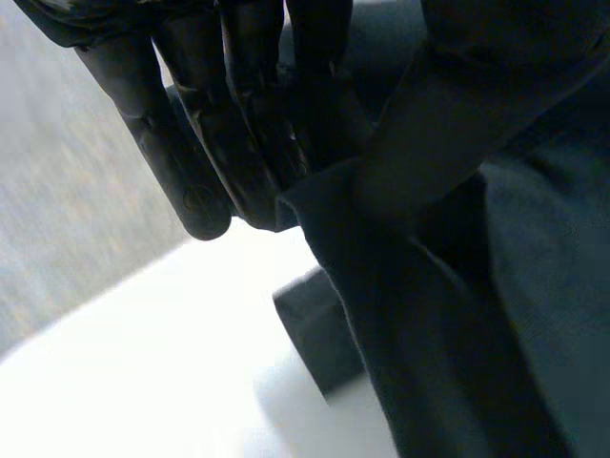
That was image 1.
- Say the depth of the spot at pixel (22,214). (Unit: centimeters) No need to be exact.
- 56 centimeters
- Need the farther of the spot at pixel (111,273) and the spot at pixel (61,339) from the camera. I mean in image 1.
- The spot at pixel (111,273)
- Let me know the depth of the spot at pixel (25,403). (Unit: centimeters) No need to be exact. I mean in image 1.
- 45 centimeters
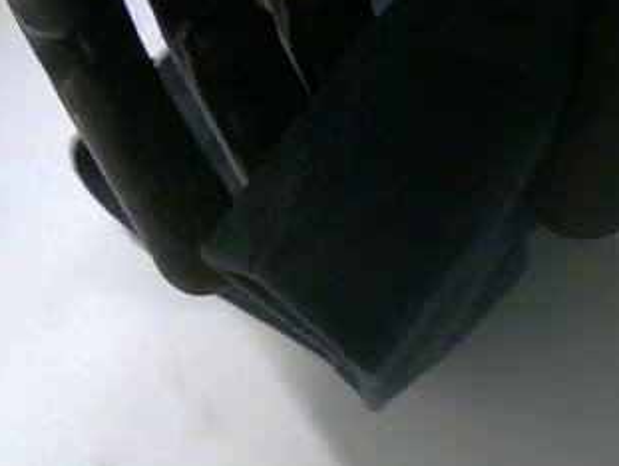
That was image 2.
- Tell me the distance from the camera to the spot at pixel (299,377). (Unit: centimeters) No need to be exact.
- 20 centimeters
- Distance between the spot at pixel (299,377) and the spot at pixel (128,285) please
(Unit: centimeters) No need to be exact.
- 10 centimeters
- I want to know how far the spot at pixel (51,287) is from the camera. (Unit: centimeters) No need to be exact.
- 31 centimeters
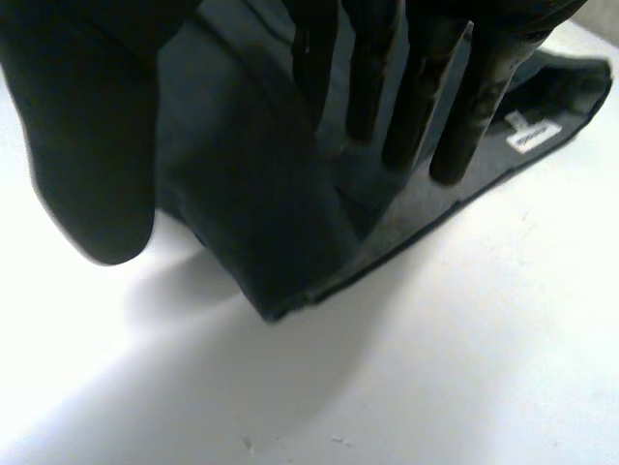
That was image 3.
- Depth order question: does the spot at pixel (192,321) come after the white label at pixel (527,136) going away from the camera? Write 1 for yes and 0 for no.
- 0
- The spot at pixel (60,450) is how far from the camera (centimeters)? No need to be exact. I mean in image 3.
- 12 centimeters
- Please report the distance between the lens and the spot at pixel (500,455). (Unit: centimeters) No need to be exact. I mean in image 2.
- 15 centimeters
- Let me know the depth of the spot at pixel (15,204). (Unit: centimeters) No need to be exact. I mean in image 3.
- 16 centimeters
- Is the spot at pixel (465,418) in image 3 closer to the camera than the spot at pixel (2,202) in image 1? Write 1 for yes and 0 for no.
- 1
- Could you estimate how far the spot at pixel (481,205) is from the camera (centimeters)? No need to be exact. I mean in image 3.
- 23 centimeters
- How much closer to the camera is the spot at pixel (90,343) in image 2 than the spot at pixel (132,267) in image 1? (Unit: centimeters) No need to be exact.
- 39 centimeters
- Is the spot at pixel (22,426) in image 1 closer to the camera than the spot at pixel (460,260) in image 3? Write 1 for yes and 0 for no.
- 0
